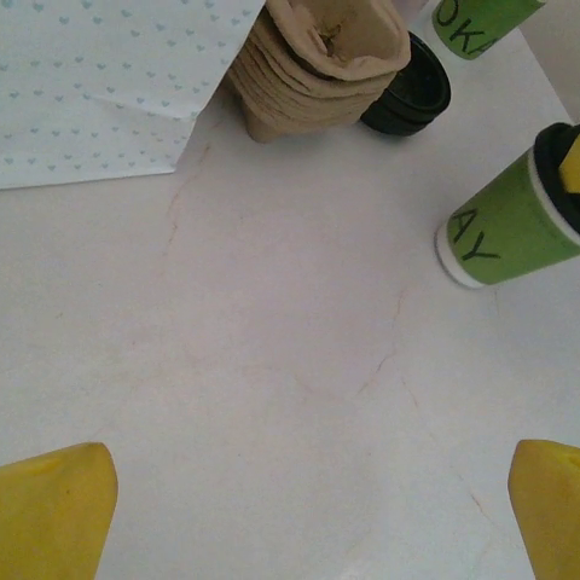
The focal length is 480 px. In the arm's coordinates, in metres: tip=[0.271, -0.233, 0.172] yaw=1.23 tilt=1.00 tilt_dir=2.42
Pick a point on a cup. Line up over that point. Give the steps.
Cup: at (522, 224)
Going straight down, the gripper lands at: (142, 495)
Error right in the picture ≈ 0.196 m
Error up in the picture ≈ 0.160 m
Picture right, in the arm's axes = (cos(yaw), sin(yaw)) = (cos(1.23), sin(1.23)) = (0.334, 0.942)
Picture up, in the arm's axes = (-sin(yaw), cos(yaw)) = (-0.942, 0.334)
Move = error right * picture right + error up * picture up = 0.196 * (0.334, 0.942) + 0.160 * (-0.942, 0.334) = (-0.085, 0.238) m
Goal = tip + move = (0.271, -0.233) + (-0.085, 0.238) = (0.186, 0.005) m
Length of the move = sqrt((-0.085)^2 + 0.238^2) = 0.253 m
Lined up before the move (within 0.02 m)? 0.253 >= 0.02, so no
